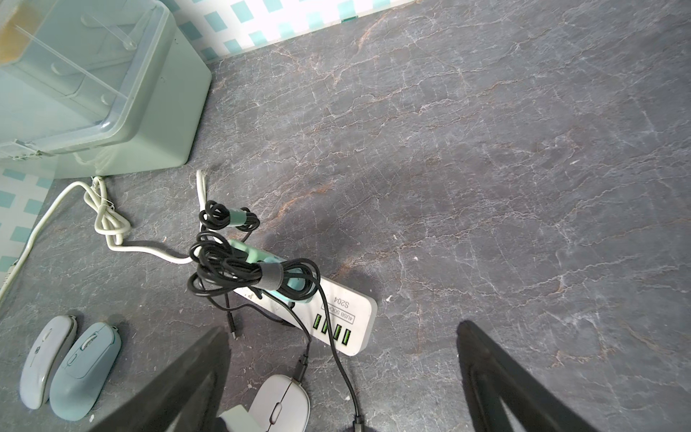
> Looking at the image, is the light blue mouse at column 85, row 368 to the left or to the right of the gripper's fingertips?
left
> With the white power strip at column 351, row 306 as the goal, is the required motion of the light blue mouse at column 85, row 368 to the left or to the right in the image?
right
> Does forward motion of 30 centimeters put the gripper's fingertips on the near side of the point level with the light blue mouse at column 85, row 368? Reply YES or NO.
NO
